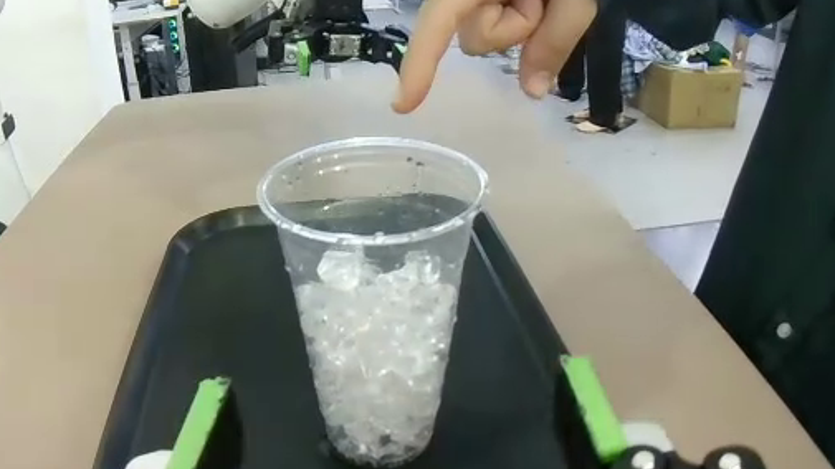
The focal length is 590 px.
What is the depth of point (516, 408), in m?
0.308
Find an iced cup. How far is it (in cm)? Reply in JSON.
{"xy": [372, 213], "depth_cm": 26.8}
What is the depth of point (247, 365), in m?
0.354
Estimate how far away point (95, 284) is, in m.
0.443
